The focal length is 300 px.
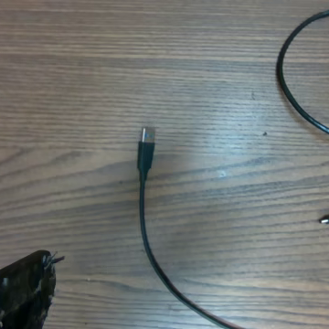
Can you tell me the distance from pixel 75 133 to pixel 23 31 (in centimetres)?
11.0

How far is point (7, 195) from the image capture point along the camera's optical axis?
11.97 inches

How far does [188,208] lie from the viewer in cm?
28.8

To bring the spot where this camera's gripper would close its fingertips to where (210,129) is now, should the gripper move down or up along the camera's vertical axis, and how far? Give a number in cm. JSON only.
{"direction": "up", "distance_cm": 6.8}

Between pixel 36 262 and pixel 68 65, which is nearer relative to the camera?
pixel 36 262

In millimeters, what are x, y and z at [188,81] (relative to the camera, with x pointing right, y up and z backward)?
(24, 82, -289)

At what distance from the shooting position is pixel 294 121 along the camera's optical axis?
0.916 ft

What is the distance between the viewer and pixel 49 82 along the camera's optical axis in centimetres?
30.1

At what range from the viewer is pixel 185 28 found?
289mm

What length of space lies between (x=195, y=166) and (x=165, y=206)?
4.9cm

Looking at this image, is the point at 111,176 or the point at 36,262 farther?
the point at 111,176

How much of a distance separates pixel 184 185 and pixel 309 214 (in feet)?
0.417

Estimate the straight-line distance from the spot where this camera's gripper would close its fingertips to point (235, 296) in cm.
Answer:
22.0

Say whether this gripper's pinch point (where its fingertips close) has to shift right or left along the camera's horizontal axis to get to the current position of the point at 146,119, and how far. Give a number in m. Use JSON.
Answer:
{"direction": "left", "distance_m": 0.028}

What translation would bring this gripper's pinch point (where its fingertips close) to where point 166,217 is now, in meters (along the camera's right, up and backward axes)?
(-0.009, -0.017, -0.196)

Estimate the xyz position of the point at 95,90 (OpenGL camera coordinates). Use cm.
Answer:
(-6.5, 7.1, -29.7)

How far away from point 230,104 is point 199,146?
0.051 metres

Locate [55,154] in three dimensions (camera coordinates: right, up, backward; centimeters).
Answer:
(-10.3, 0.9, -30.0)

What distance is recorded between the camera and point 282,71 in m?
0.280

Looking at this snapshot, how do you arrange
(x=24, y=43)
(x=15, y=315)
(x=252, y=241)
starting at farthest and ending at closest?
(x=24, y=43)
(x=252, y=241)
(x=15, y=315)

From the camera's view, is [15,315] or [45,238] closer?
[15,315]

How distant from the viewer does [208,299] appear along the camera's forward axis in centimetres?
28.6

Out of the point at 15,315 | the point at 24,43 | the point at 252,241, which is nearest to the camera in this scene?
the point at 15,315

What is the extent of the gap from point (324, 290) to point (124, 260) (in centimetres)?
20.1

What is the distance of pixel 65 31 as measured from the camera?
0.300 metres

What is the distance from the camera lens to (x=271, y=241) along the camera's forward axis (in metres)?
0.281

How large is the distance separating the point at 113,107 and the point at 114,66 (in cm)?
4.0
